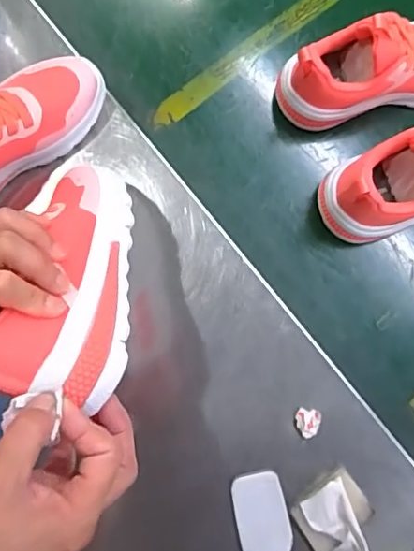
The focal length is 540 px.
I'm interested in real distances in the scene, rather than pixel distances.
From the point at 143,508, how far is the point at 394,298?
0.275 meters

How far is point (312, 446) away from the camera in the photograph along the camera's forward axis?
46.8 centimetres

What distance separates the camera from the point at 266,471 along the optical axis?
0.469 metres

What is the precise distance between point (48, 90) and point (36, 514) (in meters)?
0.315

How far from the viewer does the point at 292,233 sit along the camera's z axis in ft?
1.687

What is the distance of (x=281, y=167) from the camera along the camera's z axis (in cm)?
52.3

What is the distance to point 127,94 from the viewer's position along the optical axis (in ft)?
1.690

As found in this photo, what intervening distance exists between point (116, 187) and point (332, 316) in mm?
225

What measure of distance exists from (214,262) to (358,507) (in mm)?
218

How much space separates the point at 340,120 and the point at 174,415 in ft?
0.978

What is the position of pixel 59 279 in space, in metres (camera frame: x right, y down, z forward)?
(-0.089, -0.001, 0.337)

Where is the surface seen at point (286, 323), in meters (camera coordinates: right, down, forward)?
(0.068, 0.035, 0.476)

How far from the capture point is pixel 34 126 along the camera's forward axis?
17.08 inches

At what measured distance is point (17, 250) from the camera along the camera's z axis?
31.7 cm

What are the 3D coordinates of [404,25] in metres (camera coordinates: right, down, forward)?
(0.171, -0.217, 0.429)

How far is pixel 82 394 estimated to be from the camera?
1.086 feet

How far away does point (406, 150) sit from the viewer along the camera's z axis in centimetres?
44.0

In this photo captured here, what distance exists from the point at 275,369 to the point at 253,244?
0.363ft
